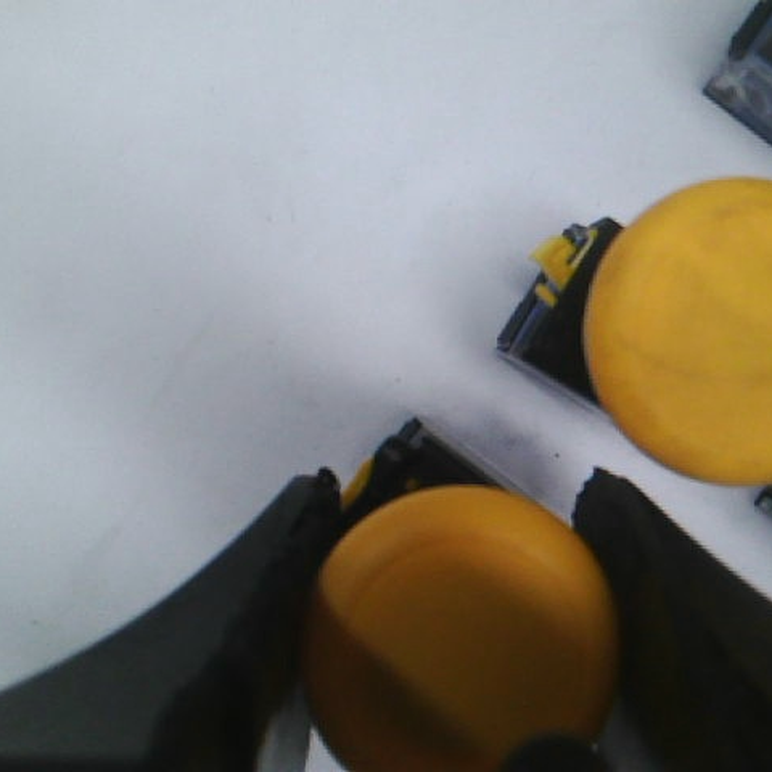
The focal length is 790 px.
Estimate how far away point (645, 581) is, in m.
0.095
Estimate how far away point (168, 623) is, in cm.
7.9
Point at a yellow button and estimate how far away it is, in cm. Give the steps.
Position in the image: (739, 314)
Opposite edges: (738, 179), (738, 483)
Size in pixels = 483 - 179 = 304 px
Actual size: about 3.7 cm
Depth = focal length * actual size / size in pixels = 790 * 3.7 / 304 = 9.6 cm
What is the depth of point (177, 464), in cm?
16.3
